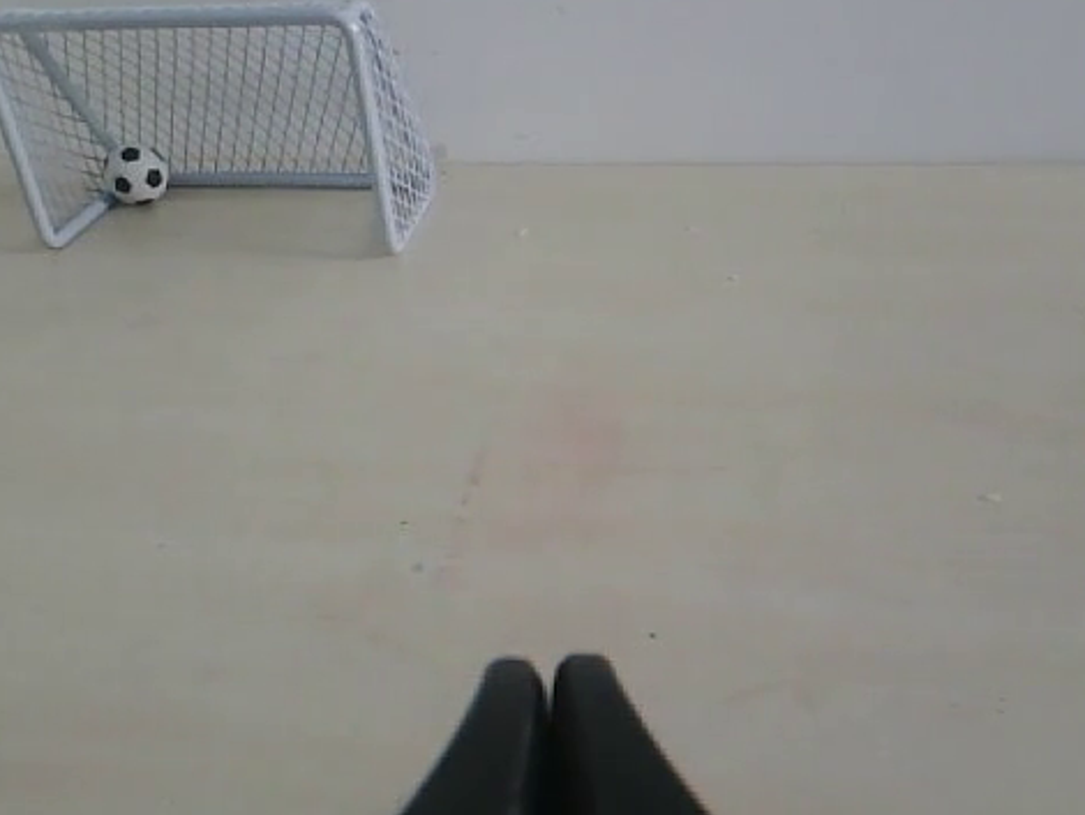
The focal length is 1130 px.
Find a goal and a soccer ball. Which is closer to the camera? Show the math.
Goal: pixel (195, 26), depth ≈ 54.6 cm
Soccer ball: pixel (137, 172), depth ≈ 66.8 cm
Compare the depths: 54.6 < 66.8
Answer: goal
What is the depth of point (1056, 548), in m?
0.39
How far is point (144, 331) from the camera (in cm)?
54.8
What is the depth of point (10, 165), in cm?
73.8
